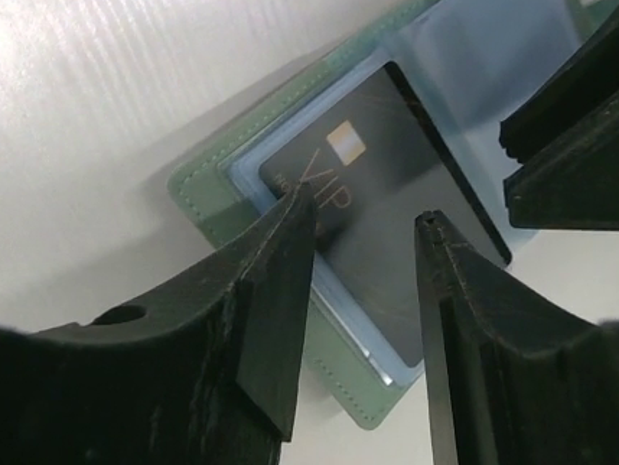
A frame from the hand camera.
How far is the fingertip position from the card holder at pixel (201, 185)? 5.0 cm.
